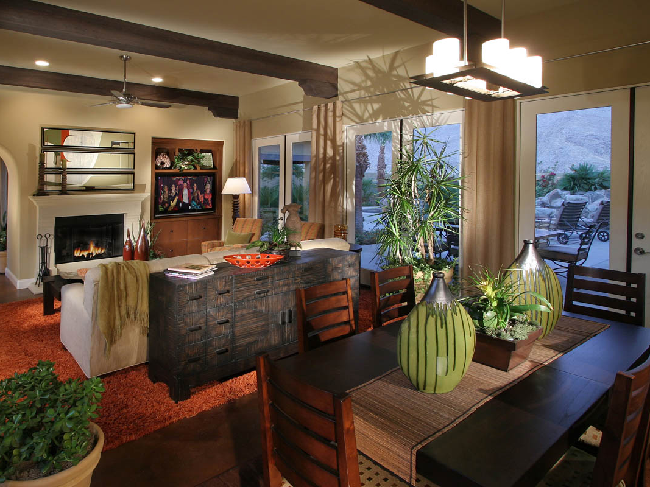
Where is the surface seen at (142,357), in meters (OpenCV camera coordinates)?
(-1.30, 0.81, 3.31)

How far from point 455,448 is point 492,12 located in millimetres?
4028

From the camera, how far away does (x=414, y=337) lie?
4.68 ft

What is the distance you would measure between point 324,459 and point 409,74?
15.7 ft

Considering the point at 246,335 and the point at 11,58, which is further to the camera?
the point at 11,58

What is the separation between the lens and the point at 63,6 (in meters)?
3.86

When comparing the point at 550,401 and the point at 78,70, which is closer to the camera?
the point at 550,401

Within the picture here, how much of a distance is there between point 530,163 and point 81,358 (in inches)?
156

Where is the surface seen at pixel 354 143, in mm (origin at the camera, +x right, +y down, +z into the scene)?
(368, -1267, 5946)

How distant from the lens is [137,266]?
3056 mm

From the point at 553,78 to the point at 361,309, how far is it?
2787mm

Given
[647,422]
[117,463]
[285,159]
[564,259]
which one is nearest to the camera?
[647,422]

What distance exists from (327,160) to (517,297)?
4457 millimetres

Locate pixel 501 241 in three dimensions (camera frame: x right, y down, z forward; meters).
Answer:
(1.64, -0.02, 4.41)

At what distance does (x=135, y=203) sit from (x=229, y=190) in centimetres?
148

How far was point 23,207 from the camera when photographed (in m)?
6.30

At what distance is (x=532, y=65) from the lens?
2.26 meters

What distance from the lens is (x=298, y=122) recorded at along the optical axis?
6.84m

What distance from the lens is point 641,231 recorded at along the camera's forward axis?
366 centimetres

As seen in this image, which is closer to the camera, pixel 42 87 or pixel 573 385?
pixel 573 385

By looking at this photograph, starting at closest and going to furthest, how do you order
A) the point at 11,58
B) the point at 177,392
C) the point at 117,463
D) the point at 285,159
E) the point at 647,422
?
the point at 647,422, the point at 117,463, the point at 177,392, the point at 11,58, the point at 285,159

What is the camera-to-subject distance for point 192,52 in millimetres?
4607

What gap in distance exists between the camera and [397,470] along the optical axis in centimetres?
121
